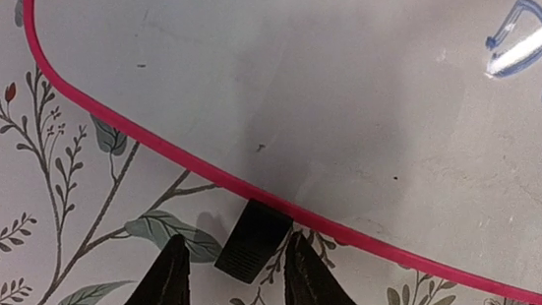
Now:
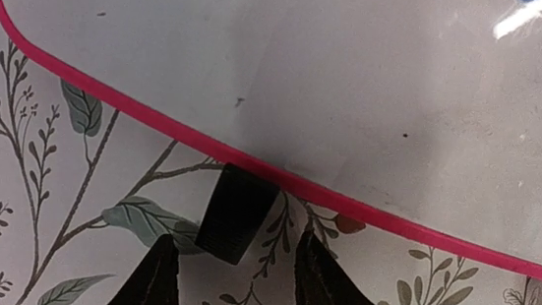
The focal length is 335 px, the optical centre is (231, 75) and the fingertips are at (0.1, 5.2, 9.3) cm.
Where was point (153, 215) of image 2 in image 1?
[173, 228]
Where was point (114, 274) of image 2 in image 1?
[134, 280]
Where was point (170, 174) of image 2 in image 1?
[189, 191]
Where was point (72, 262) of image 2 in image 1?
[93, 269]
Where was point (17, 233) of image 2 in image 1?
[39, 242]
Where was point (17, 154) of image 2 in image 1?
[43, 169]
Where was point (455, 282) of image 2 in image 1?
[439, 291]
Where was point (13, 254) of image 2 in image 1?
[34, 261]
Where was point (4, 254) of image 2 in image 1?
[25, 261]
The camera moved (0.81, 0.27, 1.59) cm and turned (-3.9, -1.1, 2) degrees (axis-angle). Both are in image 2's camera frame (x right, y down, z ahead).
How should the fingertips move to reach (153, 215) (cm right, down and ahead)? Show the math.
In image 1: (173, 228)
Lens distortion: noticeable, but triangulation still works here
Without the rotation = (173, 228) rotated by (3.9, 1.1, -2) degrees = (186, 203)
Parallax in x = 186 - 153 = 33 px
Pixels from centre = 186 - 231 = -45 px
Depth = (focal length × move right - pixels from centre × move ahead) / parallax = (335 × 0.81 - (-45) × 1.59) / 33 = (271.35 - (-71.55)) / 33 = 342.9 / 33 = 10.4 cm
Right of the camera ≈ -2.6 cm
Down from the camera ≈ 4.7 cm
From the fingertips = (right, down, depth) - fingertips = (-2.6, 4.7, 10.4) - (0.1, 5.2, 9.3) = (-2.7, -0.5, 1.1) cm
Between the fingers? maybe
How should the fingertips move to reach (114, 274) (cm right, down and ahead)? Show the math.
In image 1: (134, 280)
Lens distortion: too large to triangulate
Estimated depth ≈ 9.6 cm
Right of the camera ≈ -4.0 cm
Down from the camera ≈ 6.8 cm
From the fingertips = (right, down, depth) - fingertips = (-4.0, 6.8, 9.6) - (0.1, 5.2, 9.3) = (-4.1, 1.6, 0.3) cm
Between the fingers? maybe
